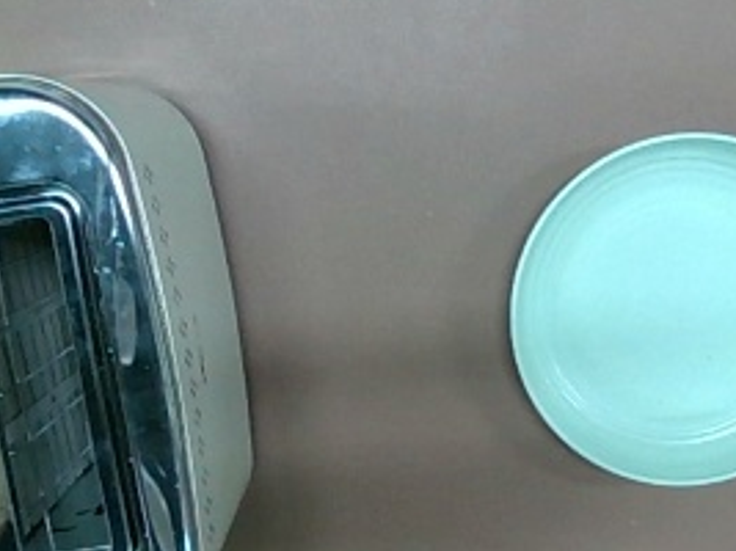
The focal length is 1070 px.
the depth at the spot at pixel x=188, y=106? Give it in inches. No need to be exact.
That's 23 in.
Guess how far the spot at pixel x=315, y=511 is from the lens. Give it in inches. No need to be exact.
Its depth is about 25 in.
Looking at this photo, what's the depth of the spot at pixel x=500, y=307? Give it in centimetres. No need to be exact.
The depth is 60 cm.
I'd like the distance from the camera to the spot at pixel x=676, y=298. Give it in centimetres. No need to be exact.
60 cm from the camera.
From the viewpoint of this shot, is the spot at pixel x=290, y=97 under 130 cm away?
yes
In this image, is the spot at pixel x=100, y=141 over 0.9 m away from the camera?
no
